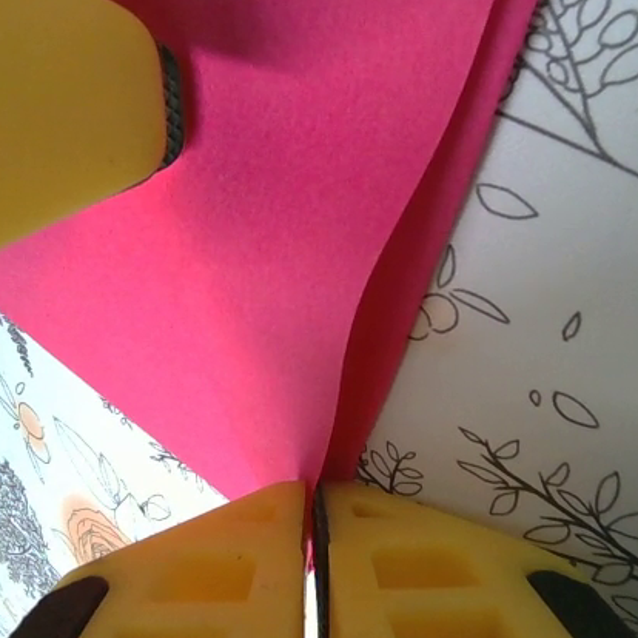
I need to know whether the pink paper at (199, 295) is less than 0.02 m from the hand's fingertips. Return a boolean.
false
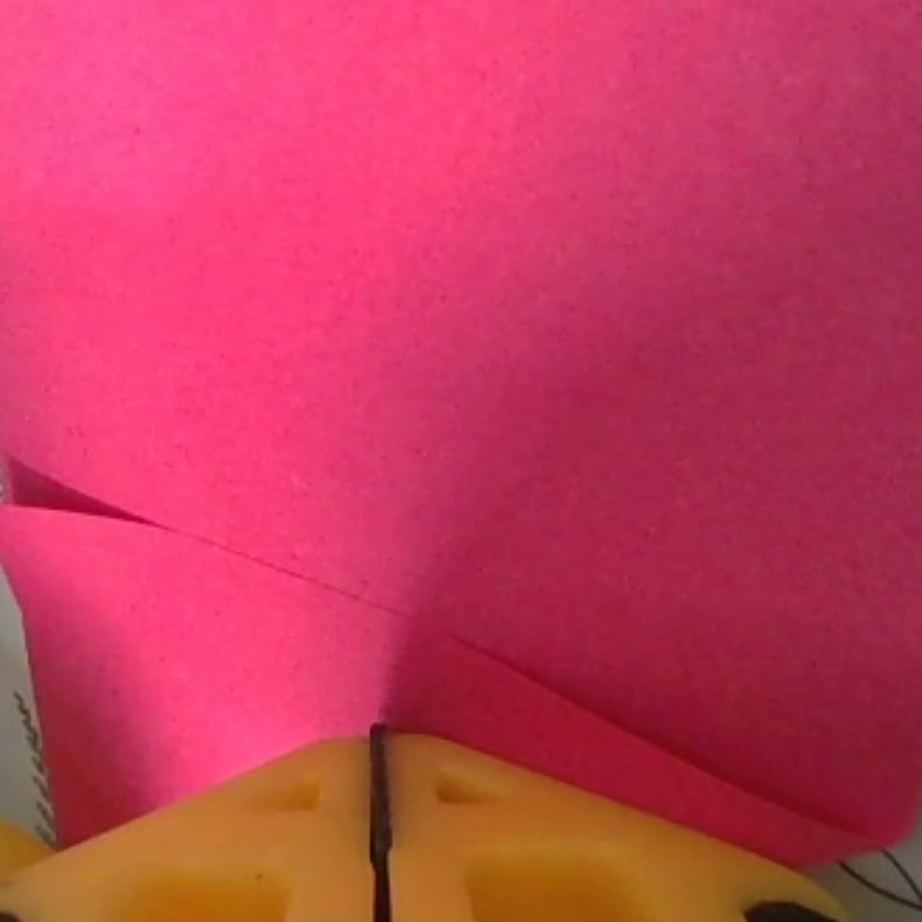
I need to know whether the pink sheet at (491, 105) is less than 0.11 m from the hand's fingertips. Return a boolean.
true
